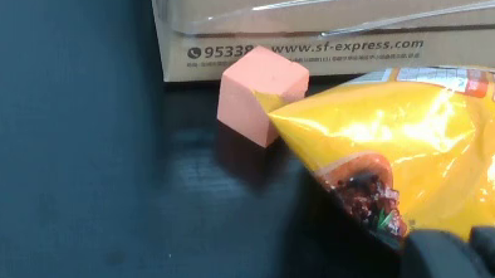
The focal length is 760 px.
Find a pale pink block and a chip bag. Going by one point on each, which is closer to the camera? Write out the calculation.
Pale pink block: pixel (264, 72), depth ~ 42.2 cm
Chip bag: pixel (454, 150), depth ~ 29.4 cm
Depths: 29.4 < 42.2
Answer: chip bag
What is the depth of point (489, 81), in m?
0.307
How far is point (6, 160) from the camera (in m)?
0.412
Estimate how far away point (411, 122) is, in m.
0.301
